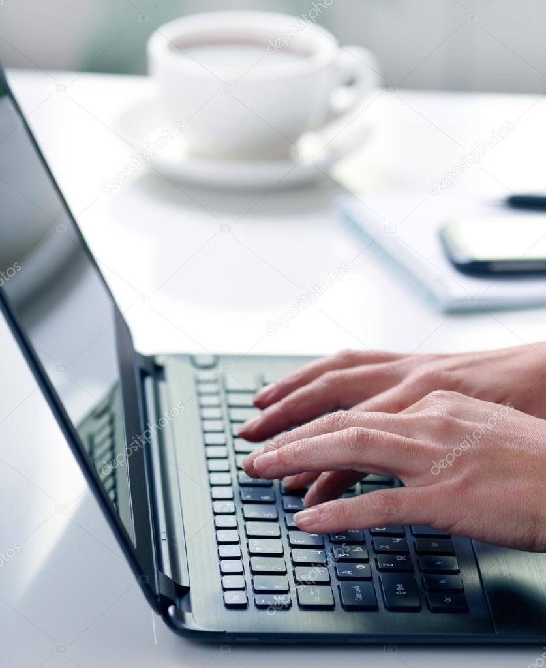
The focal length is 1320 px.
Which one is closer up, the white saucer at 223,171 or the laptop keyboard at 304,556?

the laptop keyboard

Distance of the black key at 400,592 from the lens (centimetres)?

52.7 cm

